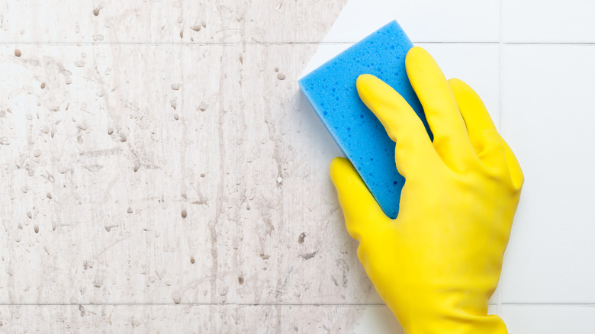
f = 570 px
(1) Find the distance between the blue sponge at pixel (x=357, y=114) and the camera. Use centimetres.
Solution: ~42.3 centimetres.
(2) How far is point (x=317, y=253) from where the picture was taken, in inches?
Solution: ~17.8 inches.
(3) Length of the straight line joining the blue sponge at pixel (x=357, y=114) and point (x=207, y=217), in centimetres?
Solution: ~14.2 centimetres.
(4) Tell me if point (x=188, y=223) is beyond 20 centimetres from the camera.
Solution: Yes.
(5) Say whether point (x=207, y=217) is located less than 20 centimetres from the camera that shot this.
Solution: No.
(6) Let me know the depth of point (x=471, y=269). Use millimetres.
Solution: ~405 millimetres.
